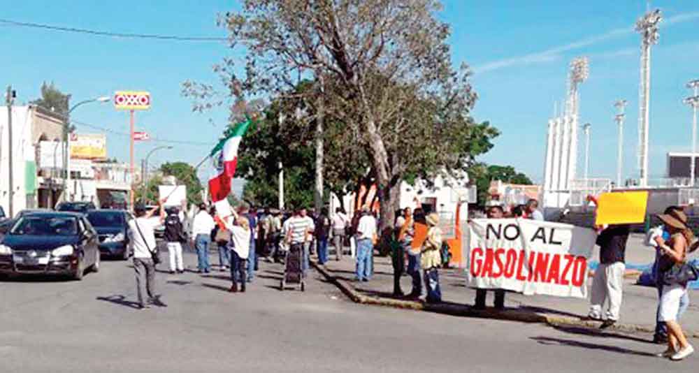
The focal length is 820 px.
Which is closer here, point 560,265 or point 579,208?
point 560,265

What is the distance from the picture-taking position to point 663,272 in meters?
10.0

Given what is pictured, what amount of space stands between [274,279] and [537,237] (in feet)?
27.4

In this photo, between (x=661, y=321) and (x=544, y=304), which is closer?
(x=661, y=321)

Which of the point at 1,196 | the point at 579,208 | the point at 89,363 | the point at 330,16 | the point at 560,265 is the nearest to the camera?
the point at 89,363

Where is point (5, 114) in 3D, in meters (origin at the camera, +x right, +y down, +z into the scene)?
(-23.55, -4.96, 56.28)

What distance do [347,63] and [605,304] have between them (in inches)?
502

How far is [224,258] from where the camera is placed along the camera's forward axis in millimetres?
21969

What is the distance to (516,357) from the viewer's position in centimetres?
967

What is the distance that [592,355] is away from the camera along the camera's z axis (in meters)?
9.88

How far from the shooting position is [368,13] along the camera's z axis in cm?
2278

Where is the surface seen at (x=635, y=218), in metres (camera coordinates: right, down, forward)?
(3.91, 0.44, 11.25)

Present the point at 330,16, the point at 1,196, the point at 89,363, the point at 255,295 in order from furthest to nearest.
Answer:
the point at 1,196 > the point at 330,16 > the point at 255,295 > the point at 89,363

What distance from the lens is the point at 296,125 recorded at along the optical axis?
26328 mm

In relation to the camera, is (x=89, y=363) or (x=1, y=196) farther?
(x=1, y=196)

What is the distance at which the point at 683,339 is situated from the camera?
9492 mm

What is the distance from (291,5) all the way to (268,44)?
165 cm

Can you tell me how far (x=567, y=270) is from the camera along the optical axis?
1259cm

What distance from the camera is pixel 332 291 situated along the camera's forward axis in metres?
17.2

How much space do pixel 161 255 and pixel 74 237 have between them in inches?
363

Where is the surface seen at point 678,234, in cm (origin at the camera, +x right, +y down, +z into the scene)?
(400, 58, 998)

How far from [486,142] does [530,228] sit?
193ft

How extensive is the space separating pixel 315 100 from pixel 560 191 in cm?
5735
